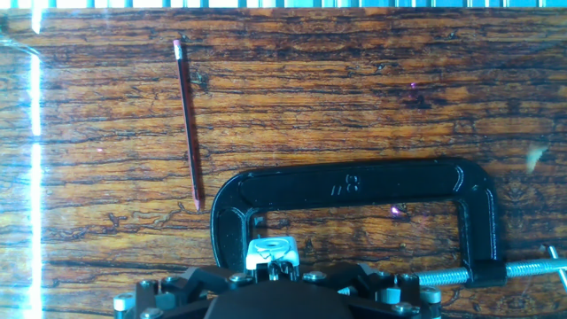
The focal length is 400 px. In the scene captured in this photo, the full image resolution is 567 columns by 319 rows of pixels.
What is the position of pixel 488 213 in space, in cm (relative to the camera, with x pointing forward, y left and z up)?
(41.1, -20.7, -5.9)

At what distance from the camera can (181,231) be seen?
0.420 m

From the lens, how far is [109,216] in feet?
1.375

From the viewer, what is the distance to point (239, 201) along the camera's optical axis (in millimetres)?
407

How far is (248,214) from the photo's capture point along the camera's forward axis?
40.8cm

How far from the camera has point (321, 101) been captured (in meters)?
0.423

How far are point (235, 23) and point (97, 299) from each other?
323 mm

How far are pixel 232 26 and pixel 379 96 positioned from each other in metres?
0.172

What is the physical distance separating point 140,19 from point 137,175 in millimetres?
164

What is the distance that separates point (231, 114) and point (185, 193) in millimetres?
96

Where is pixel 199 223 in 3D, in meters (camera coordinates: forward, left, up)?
(0.421, 0.091, -0.072)

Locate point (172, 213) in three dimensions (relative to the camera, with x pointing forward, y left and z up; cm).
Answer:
(42.0, 11.9, -6.1)

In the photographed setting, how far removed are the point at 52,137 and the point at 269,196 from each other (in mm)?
234

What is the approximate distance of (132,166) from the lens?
419 millimetres

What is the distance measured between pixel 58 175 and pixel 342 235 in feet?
0.996

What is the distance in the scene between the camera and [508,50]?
1.399ft

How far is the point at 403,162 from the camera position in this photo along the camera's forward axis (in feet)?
1.355

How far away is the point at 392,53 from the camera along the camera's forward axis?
0.424 metres
